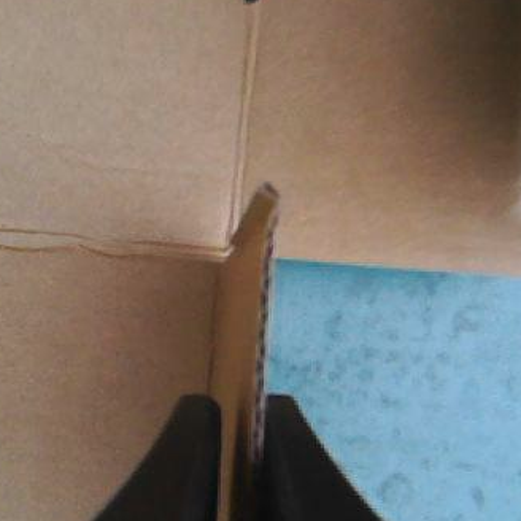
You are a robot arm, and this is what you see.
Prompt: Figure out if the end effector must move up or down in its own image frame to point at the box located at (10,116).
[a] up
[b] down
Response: [a] up

